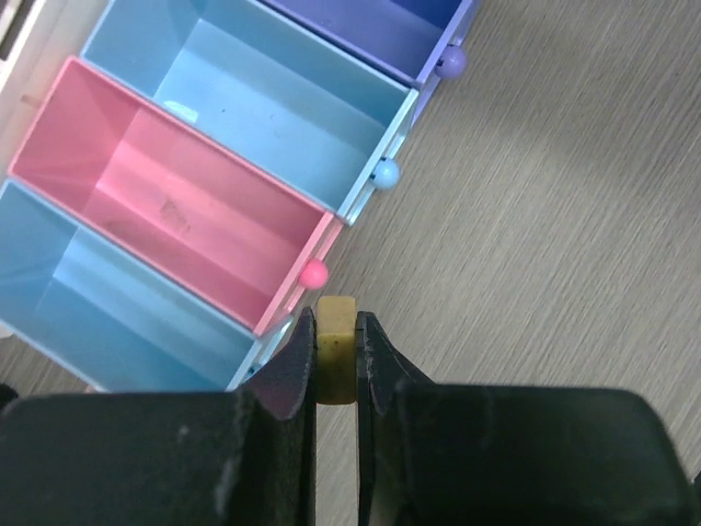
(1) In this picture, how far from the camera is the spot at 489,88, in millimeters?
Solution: 285mm
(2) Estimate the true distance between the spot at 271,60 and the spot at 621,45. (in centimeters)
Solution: 23.2cm
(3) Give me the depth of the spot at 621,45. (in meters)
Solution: 0.279m
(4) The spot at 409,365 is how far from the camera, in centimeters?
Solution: 9.6cm
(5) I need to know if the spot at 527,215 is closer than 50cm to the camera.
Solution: Yes
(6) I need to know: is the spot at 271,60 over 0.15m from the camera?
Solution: Yes
